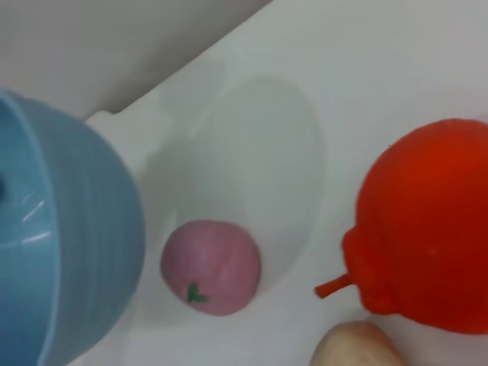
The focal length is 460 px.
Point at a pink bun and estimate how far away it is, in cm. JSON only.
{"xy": [211, 267], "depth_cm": 27.9}
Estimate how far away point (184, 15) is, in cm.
41.5
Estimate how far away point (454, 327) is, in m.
0.178
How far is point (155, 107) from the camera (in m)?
0.451
